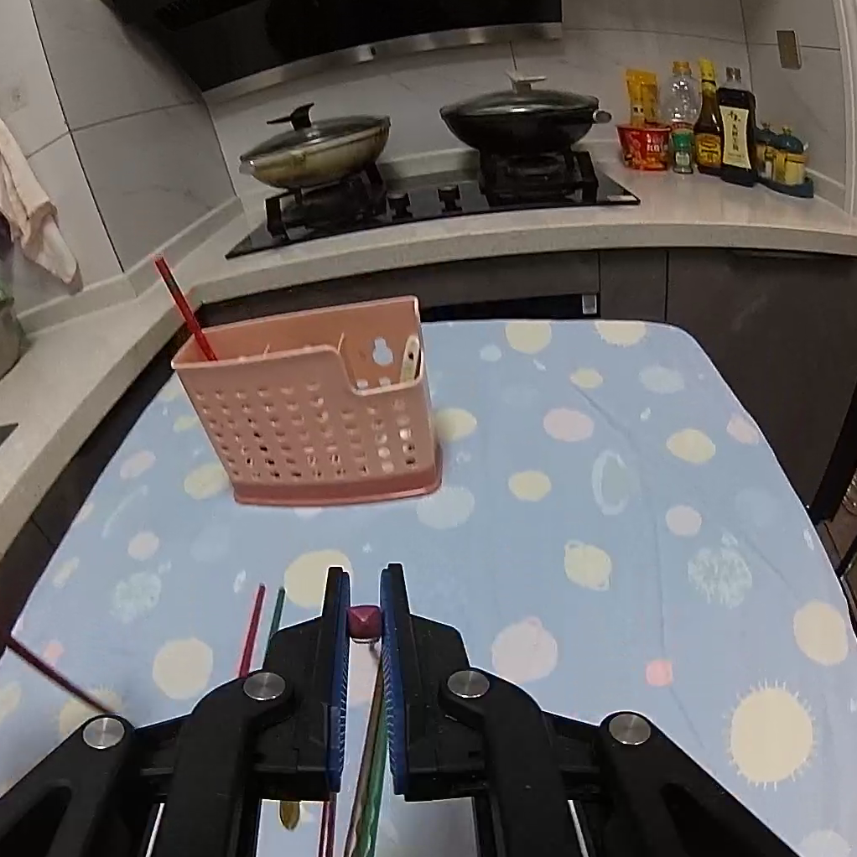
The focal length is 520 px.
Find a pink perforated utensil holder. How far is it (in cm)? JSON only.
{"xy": [304, 405], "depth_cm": 37.1}
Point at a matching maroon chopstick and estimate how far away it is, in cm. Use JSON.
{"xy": [188, 314], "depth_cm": 40.4}
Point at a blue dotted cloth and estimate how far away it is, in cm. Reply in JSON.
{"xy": [616, 542], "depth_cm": 33.7}
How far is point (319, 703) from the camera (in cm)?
7.9
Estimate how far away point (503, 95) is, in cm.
79.9
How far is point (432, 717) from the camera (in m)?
0.076
